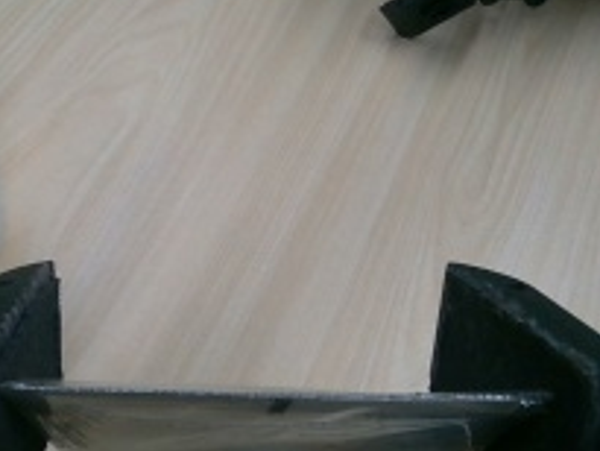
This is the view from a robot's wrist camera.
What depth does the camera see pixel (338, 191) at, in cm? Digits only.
29.4

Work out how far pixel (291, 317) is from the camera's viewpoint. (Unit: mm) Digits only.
258

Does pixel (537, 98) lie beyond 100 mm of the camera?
Yes

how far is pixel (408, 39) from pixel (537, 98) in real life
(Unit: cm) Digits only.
7.0

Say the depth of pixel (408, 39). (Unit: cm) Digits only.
35.1

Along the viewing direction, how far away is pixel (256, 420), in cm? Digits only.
6.7

